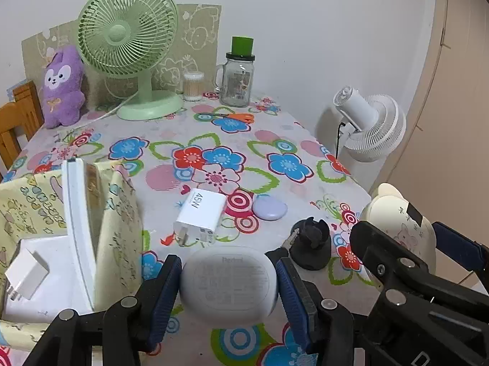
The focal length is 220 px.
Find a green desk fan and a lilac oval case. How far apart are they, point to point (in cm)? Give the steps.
Green desk fan: at (128, 36), depth ≈ 28.0 cm
Lilac oval case: at (269, 209), depth ≈ 27.4 cm
Gap across the image ≈ 38.4 cm
Depth gap = 28.0 − 27.4 = 0.6 cm
Straight-line distance = √(gap across the image² + depth gap²) = √(38.4² + 0.6²) = 38.4 cm
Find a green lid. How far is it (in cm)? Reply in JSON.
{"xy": [242, 46], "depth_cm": 42.2}
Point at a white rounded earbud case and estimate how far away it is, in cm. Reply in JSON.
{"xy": [228, 283], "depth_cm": 10.2}
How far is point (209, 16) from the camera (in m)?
0.442
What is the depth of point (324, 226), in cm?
24.2
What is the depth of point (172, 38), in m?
0.321
